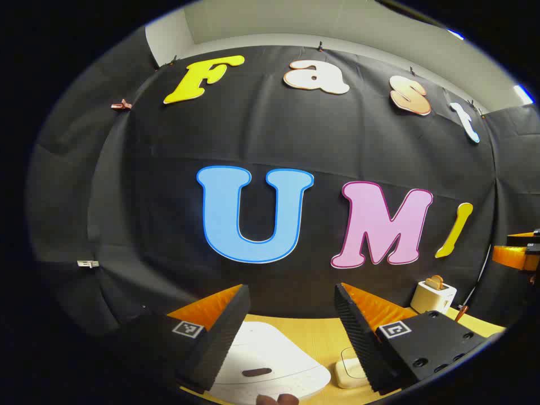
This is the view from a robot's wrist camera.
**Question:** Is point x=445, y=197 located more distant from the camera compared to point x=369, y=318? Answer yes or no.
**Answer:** yes

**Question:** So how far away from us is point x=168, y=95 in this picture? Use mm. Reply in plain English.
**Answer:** That's 525mm.

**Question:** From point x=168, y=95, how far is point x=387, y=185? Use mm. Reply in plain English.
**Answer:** It comes to 901mm.

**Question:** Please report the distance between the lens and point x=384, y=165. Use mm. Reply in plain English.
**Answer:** It's 452mm away.

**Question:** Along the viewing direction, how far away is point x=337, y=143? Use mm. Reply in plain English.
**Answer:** The depth is 477mm.

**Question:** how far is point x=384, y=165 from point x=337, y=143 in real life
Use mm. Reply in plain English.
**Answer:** Just about 162mm.

